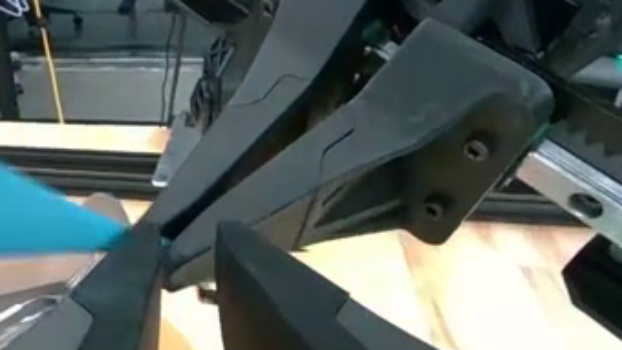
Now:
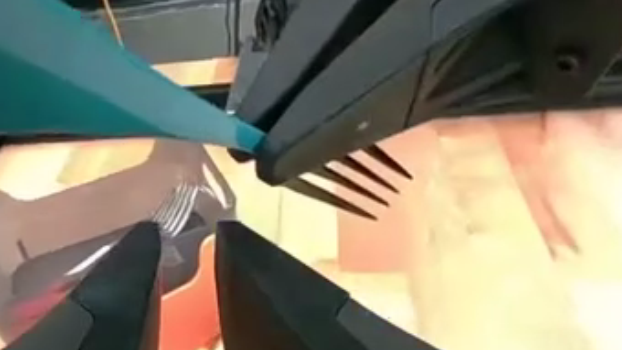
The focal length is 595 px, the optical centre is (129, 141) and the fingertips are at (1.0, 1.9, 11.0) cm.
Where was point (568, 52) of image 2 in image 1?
[434, 200]
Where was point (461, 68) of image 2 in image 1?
[347, 203]
